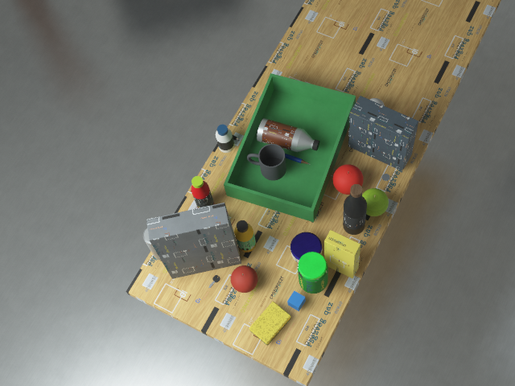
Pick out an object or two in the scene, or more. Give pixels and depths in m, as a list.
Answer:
- bottle [286,136]: 2.162 m

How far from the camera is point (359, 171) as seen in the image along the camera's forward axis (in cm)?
209.9

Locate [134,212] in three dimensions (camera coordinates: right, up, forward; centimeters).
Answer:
(-50.7, -8.1, 316.2)

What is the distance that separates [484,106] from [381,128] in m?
1.380

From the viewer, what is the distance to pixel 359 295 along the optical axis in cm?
293.3

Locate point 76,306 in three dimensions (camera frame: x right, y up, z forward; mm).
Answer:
(-714, -448, 3013)

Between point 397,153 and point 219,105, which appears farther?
point 219,105

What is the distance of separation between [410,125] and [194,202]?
25.13 inches

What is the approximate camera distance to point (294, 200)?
214.8cm

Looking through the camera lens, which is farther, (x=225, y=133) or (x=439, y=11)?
(x=439, y=11)

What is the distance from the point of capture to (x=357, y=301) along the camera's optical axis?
2923 millimetres

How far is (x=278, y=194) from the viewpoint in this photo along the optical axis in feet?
7.088

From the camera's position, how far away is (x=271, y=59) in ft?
7.733

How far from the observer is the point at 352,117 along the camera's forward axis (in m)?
2.049

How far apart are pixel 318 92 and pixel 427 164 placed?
1060 mm

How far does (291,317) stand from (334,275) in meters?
0.161

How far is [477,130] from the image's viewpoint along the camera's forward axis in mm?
3183

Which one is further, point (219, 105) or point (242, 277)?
point (219, 105)
